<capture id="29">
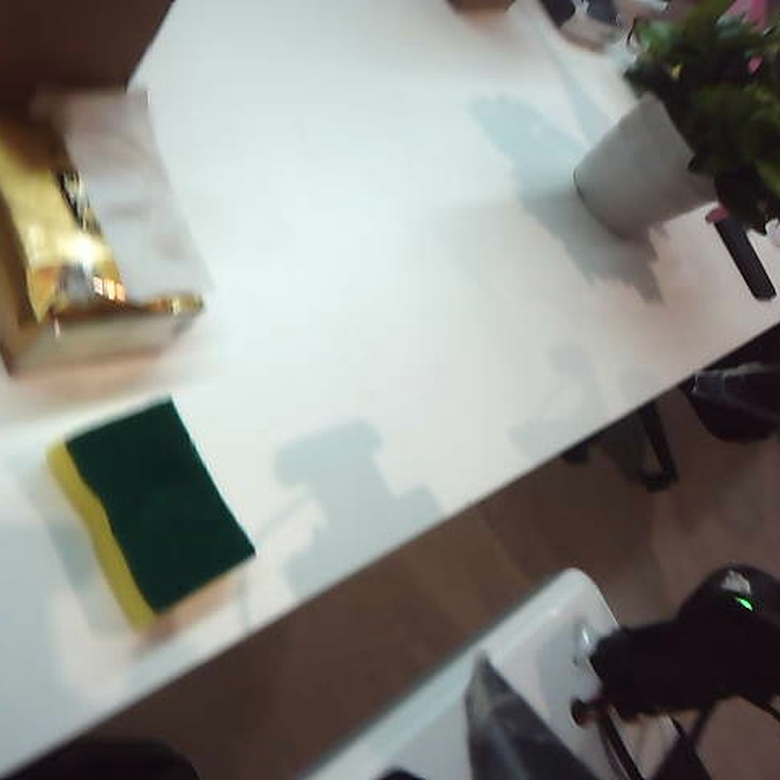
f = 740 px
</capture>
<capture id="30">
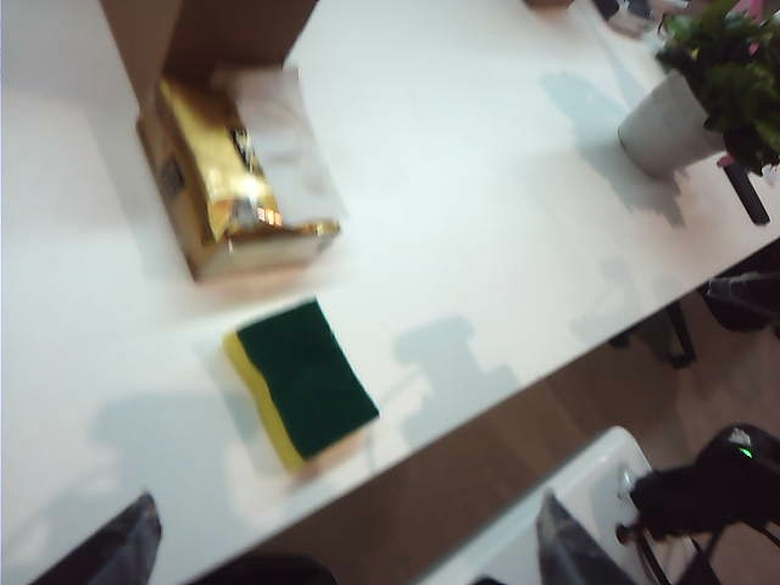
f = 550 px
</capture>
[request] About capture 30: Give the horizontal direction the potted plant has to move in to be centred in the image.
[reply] left
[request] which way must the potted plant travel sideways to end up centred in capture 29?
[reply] left
